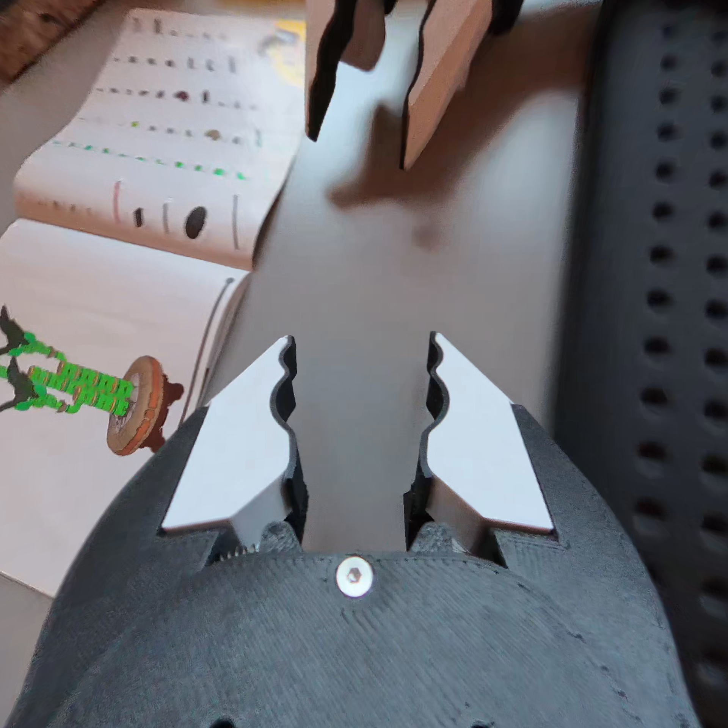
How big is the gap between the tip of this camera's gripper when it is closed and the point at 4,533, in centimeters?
22.4

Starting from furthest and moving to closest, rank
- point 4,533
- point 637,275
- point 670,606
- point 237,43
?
point 237,43 > point 4,533 > point 637,275 > point 670,606

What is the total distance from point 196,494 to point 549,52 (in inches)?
11.77

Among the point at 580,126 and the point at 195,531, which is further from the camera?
the point at 580,126

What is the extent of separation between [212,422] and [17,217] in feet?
0.866

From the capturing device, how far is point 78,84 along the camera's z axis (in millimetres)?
232

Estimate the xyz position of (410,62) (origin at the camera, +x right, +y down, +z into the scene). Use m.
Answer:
(0.031, -0.200, 0.202)

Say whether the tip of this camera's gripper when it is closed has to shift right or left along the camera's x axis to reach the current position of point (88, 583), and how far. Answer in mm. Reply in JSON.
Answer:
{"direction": "left", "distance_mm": 47}

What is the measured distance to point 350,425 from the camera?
0.521ft

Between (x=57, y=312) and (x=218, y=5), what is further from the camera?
(x=218, y=5)

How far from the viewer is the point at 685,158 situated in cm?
14.6

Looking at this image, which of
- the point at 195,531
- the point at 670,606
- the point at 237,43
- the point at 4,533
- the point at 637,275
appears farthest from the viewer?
the point at 237,43

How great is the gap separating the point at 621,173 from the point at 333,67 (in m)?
0.155

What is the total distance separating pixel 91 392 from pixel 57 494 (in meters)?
0.057

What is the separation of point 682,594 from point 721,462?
0.052 meters

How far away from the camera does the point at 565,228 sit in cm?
16.7

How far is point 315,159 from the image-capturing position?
195 mm

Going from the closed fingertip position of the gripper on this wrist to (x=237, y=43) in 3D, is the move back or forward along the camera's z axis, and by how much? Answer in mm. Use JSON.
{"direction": "forward", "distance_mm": 71}

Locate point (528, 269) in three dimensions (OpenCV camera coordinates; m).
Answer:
(0.089, -0.051, 0.165)

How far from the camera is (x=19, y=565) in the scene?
16.3cm

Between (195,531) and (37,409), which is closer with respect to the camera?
(195,531)

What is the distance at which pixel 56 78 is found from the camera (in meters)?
0.236

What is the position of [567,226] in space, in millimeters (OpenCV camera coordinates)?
(112, -75, 167)

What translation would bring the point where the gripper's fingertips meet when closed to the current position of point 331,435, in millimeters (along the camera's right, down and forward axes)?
(-16, 52, 6)

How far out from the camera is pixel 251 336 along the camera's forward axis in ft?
0.576

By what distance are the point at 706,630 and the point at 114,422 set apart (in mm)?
277

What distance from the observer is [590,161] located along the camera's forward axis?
16.2cm
